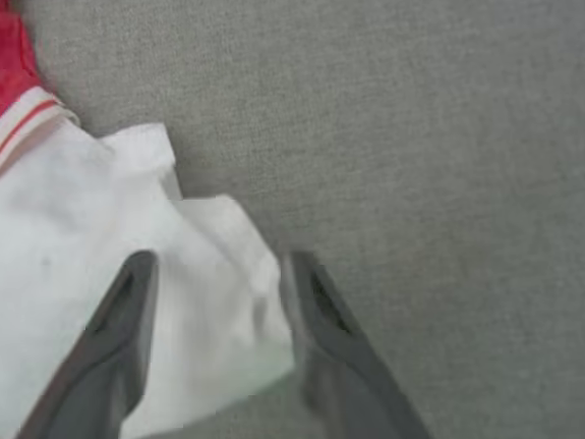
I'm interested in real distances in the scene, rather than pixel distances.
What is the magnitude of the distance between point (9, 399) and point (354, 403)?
0.132 m

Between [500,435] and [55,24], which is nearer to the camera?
[500,435]

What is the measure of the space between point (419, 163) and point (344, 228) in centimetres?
3.4

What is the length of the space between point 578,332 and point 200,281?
0.390 feet

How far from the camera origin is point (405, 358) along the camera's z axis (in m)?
0.168

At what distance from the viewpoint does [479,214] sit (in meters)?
0.175

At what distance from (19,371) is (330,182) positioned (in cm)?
12.5

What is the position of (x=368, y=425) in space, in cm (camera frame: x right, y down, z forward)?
(1.1, 3.0, 7.3)

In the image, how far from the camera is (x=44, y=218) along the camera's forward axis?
0.513ft

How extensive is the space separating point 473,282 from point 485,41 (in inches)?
3.39

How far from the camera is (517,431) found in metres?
0.162

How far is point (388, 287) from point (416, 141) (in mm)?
52

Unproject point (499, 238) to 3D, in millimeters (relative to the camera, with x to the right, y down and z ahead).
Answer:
(66, 6, 173)

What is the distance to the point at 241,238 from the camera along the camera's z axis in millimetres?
147

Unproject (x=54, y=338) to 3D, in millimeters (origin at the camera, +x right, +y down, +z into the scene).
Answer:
(-76, 38, 148)

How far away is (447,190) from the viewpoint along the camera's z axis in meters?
0.177

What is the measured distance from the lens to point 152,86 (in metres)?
0.189

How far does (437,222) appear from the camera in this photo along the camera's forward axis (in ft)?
0.574

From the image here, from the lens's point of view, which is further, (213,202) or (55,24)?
(55,24)

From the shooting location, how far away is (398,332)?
16.9cm

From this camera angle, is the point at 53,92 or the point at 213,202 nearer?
the point at 213,202
